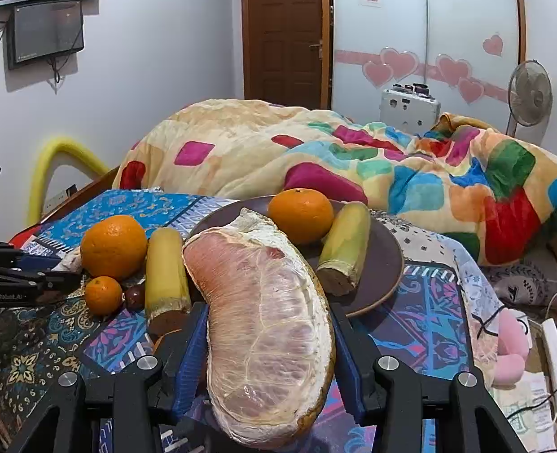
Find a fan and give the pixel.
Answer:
(529,93)

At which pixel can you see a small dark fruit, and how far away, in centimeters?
[134,297], 19.2 centimeters

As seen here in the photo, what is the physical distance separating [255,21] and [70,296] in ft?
9.481

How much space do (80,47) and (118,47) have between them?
0.341 m

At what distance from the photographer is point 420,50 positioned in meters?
1.465

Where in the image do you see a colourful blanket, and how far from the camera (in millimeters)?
(408, 169), 537 millimeters

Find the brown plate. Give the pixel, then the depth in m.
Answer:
(380, 268), 0.224 m

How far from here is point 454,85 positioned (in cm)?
148.6

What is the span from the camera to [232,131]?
2.352ft

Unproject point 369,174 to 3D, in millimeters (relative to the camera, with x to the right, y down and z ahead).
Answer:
(182, -105, 532)

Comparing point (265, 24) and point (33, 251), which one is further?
point (265, 24)

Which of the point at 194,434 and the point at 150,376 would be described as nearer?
the point at 150,376

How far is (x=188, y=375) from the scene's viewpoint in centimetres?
7.3

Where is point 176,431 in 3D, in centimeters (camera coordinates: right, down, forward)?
(-5.5, 11.1, 11.4)

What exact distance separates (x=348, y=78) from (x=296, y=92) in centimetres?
80.9

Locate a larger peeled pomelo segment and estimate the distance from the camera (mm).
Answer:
(268,349), 88 mm

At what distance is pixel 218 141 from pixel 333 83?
1.554 meters

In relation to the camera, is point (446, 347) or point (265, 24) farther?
point (265, 24)

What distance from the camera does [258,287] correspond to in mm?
107

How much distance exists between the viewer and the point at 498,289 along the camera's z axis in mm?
418

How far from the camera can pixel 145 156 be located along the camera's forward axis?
691 millimetres

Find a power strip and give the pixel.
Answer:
[555,357]

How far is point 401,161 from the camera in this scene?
589mm
